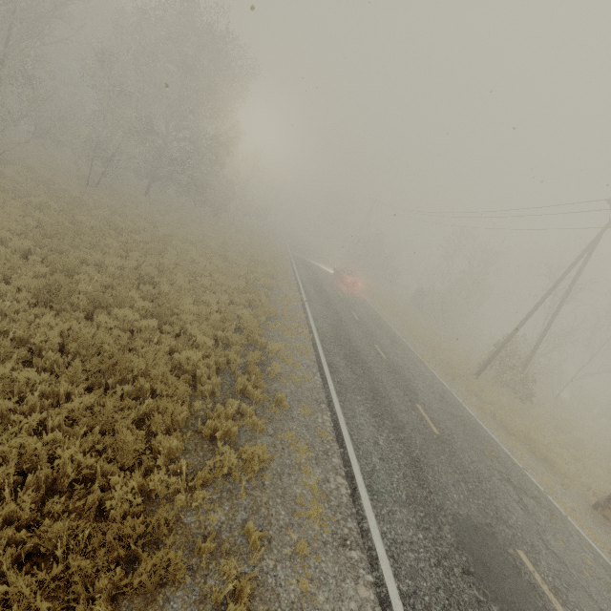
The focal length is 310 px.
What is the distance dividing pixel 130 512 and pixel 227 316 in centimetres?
706

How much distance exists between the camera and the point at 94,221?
1409 centimetres

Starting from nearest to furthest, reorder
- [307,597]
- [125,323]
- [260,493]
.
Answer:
[307,597] → [260,493] → [125,323]

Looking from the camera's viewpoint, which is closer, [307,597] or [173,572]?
[173,572]

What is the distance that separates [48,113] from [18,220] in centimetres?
2478

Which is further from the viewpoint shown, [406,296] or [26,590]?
[406,296]

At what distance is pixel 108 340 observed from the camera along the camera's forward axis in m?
7.21

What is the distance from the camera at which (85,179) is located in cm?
2089

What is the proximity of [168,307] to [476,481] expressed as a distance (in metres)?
10.5

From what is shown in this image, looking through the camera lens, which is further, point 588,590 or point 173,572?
point 588,590

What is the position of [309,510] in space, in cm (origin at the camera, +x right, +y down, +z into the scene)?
(8, 375, 559)

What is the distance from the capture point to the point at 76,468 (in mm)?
4578

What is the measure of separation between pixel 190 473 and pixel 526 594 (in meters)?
6.53

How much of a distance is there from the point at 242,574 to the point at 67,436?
3.30 m

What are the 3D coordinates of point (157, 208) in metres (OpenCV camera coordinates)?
(-11.72, -7.65, 24.11)

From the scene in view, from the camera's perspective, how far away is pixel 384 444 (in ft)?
26.7

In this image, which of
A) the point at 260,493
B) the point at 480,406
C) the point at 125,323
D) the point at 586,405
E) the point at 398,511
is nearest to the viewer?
the point at 260,493

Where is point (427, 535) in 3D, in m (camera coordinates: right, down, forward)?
(2.37, 4.47, 5.95)

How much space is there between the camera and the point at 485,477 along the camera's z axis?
8695 mm

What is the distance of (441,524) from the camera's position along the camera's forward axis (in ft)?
20.8

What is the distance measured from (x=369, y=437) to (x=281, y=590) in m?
4.45

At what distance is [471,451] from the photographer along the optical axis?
9.80 m

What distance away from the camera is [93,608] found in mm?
3283
